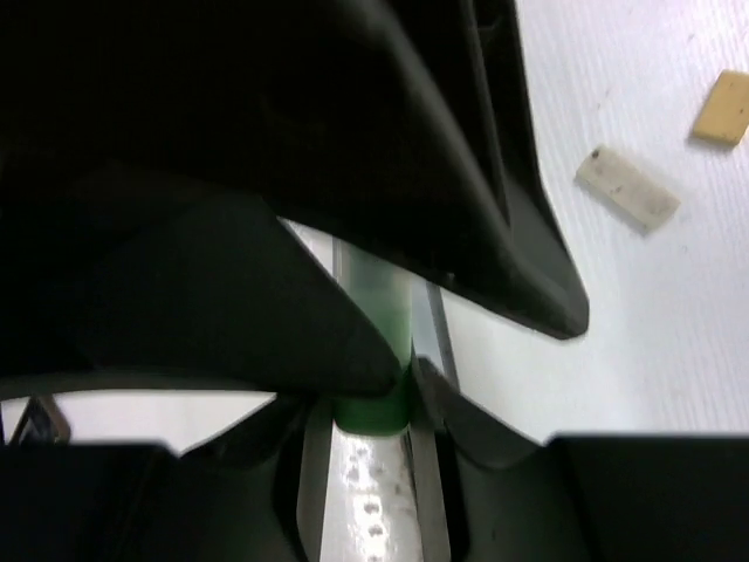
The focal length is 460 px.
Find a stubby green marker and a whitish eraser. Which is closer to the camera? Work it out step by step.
Stubby green marker: at (392, 313), depth ≈ 13.4 cm
Whitish eraser: at (627, 187), depth ≈ 25.4 cm
Comparison: 13.4 < 25.4
Closer: stubby green marker
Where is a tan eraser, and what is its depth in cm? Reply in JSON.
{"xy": [721, 108], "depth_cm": 23.4}
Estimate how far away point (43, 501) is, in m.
0.031
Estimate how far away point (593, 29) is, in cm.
26.3
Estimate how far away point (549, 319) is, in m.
0.080
